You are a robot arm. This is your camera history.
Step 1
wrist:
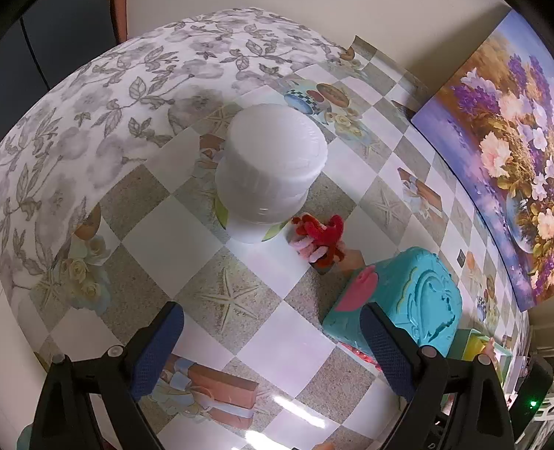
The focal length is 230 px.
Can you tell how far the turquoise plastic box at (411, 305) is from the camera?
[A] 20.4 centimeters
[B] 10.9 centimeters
[B]
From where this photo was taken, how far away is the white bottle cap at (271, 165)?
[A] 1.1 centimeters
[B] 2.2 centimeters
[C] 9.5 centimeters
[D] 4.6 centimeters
[C]
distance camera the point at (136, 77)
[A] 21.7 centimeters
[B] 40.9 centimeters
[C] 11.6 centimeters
[A]
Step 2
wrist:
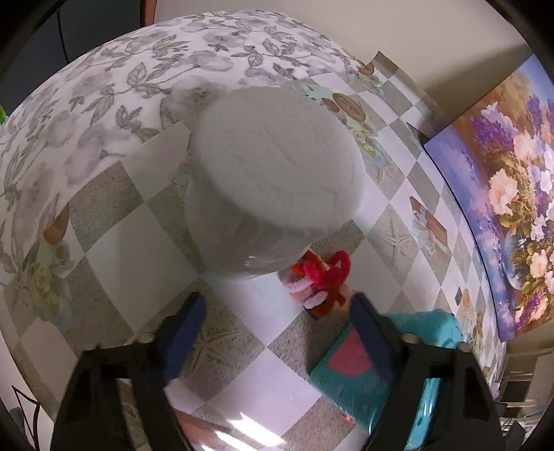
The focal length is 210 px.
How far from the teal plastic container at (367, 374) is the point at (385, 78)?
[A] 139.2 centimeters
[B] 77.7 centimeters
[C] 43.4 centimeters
[C]
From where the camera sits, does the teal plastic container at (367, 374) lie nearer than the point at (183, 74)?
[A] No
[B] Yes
[B]
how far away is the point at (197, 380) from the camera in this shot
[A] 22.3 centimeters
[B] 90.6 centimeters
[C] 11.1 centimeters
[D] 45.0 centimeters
[C]
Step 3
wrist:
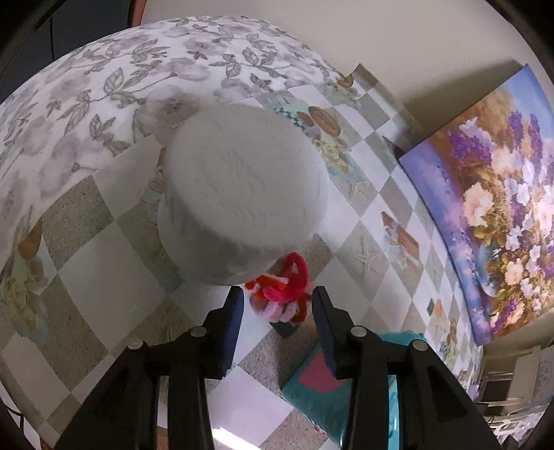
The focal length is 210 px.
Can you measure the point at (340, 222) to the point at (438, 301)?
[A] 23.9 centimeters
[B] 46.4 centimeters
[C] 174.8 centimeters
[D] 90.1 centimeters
[A]
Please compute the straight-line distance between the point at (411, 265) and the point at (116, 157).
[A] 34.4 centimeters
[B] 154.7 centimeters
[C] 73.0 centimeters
[A]
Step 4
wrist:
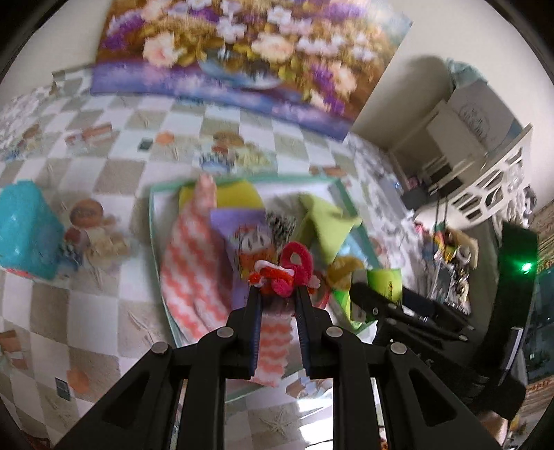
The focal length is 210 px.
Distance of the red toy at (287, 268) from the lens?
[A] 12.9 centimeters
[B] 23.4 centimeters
[A]
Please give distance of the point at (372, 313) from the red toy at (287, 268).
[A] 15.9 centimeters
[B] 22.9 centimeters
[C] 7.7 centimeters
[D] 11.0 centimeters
[C]
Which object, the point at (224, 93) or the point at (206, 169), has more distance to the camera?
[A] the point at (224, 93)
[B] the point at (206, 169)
[A]
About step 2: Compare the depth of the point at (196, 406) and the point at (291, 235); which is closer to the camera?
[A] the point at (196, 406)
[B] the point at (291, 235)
[B]
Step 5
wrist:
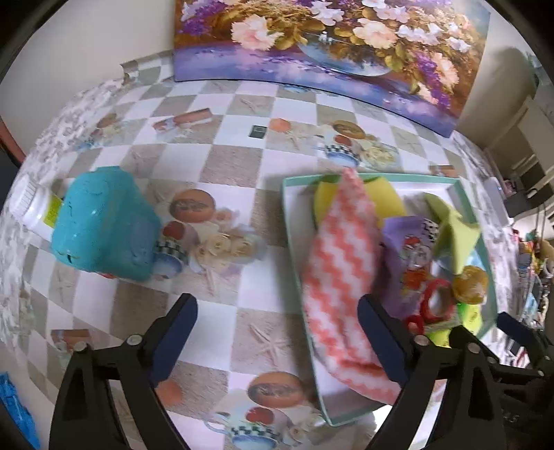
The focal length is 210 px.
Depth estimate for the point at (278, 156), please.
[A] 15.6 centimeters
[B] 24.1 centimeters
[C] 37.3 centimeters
[B]
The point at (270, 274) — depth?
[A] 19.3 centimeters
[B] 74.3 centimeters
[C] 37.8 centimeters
[A]
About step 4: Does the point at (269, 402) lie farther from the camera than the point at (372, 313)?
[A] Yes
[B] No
[A]
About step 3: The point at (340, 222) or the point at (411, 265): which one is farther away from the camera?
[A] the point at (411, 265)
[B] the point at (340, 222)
[A]
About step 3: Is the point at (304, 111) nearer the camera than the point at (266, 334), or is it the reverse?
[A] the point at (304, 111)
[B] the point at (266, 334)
[B]
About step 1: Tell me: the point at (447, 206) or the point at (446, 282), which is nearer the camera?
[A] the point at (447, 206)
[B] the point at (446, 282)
[B]
